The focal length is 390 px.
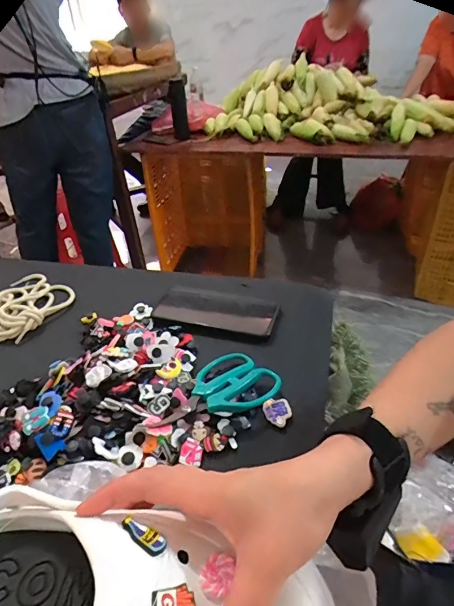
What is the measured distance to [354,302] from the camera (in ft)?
5.888

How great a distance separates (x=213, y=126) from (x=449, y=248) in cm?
118.6

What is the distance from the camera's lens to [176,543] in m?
0.240

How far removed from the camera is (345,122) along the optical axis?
1620 mm

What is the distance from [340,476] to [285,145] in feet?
4.946

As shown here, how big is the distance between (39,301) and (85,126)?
1045 millimetres

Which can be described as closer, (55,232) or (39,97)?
(39,97)

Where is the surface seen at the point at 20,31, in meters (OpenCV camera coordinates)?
(-0.588, -0.769, 1.111)

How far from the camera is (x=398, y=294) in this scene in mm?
1825

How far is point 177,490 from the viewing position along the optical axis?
23.2cm

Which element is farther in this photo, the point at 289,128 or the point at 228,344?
the point at 289,128

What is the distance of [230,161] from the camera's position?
1706 mm

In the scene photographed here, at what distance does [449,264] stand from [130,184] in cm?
207.6

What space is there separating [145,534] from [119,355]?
0.234m

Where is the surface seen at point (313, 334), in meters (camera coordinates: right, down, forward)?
(0.112, 0.041, 0.509)

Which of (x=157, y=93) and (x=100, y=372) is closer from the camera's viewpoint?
(x=100, y=372)

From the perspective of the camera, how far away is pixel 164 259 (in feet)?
6.610

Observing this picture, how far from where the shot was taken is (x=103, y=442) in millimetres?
355

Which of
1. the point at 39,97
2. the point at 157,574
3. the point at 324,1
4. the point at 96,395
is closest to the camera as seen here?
the point at 157,574

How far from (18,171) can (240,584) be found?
1.543m

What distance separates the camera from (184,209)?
2.045m

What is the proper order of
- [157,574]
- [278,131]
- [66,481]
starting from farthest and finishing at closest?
[278,131] → [66,481] → [157,574]

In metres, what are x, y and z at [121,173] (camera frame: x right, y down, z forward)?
(-0.459, -0.565, 1.706)
